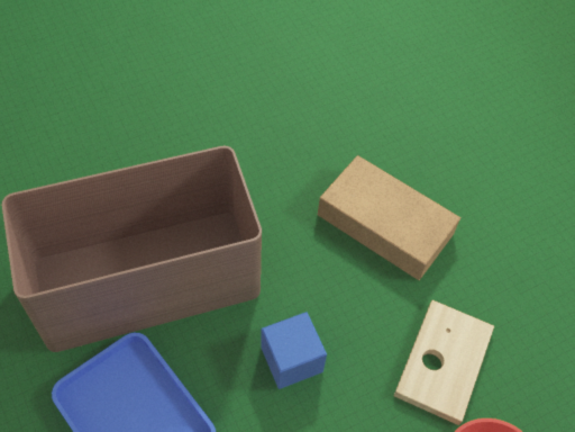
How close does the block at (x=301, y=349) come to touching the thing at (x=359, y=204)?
Approx. 3.7 in
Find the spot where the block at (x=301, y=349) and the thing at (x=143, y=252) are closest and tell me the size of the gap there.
Approx. 1.6 in
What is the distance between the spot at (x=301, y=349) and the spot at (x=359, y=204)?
Approx. 5.5 in
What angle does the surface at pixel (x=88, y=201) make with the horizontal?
Approx. 90°
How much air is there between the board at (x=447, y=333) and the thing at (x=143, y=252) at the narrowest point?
Approx. 5.0 in
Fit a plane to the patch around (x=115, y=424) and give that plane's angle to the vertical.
Approx. 90°
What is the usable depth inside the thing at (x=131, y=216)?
Approx. 3.5 in
